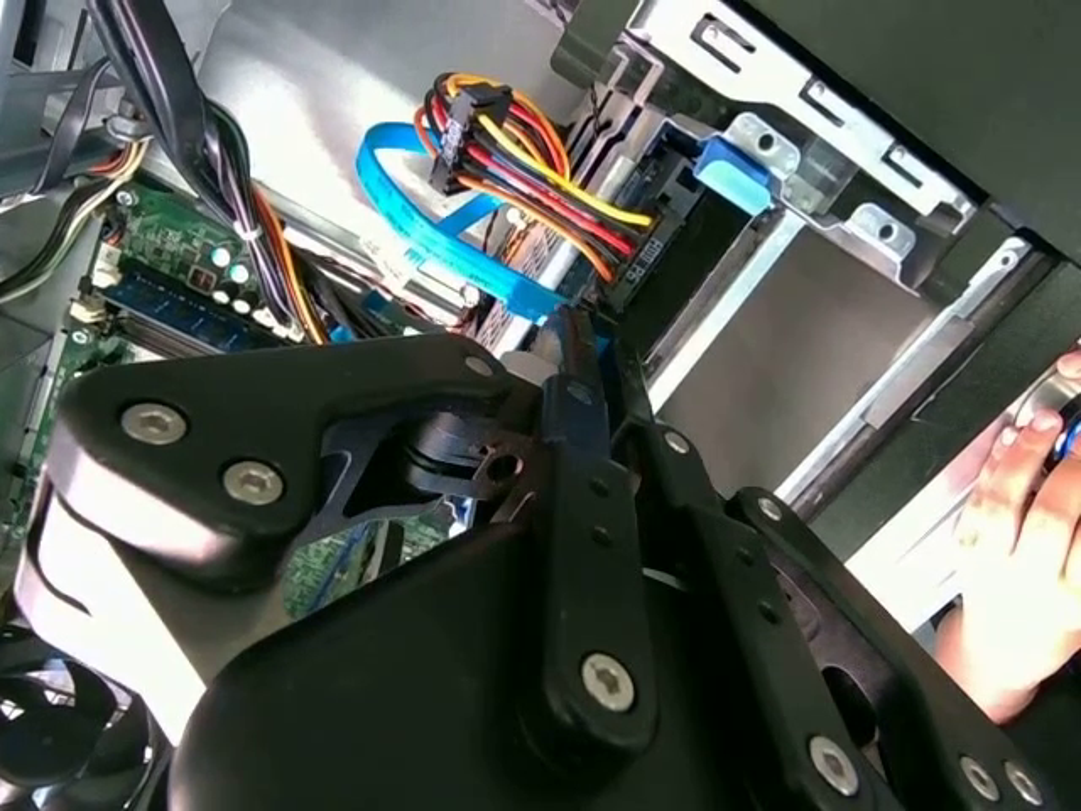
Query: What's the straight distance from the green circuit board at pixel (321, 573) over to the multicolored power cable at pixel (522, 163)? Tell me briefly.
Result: Approximately 300 millimetres.
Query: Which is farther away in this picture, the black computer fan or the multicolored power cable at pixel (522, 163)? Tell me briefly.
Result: The black computer fan.
